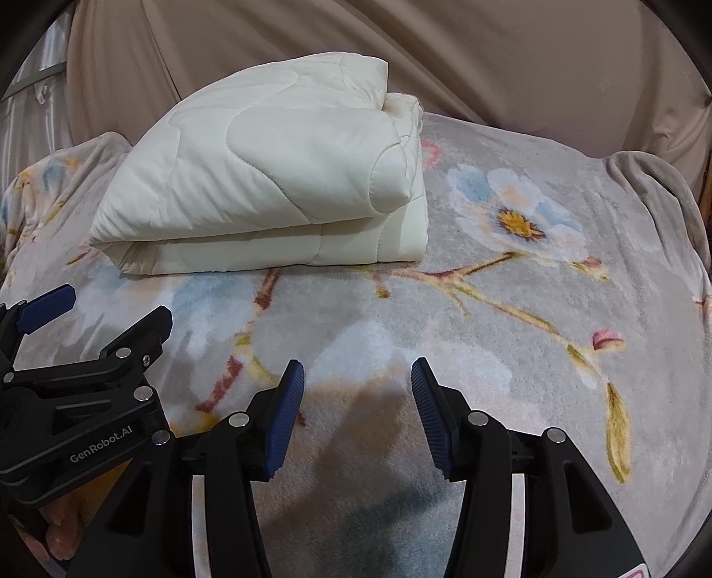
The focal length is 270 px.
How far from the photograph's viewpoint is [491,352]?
140 millimetres

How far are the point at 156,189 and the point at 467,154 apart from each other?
33.4 centimetres

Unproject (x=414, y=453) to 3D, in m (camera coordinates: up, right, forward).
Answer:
(-0.069, 0.026, 0.105)

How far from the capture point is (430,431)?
0.286ft

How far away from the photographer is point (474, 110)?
1.258 feet

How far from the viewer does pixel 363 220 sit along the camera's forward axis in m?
0.165

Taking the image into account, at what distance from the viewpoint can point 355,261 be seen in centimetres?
17.9

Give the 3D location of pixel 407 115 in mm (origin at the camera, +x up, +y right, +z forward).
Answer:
(148, 43, 186)

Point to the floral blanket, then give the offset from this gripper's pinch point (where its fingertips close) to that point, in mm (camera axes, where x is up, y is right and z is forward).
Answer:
[512, 311], offset (27, 101, 30)

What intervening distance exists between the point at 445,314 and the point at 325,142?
0.116m

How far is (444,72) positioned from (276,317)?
0.476 m

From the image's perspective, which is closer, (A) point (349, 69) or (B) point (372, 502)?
(B) point (372, 502)

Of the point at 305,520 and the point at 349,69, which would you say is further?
the point at 349,69

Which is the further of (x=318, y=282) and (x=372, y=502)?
(x=318, y=282)

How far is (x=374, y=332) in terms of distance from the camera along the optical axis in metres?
0.151

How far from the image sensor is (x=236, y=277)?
0.600 feet

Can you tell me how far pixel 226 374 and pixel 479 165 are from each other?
332mm

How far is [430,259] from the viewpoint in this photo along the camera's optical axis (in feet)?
0.638
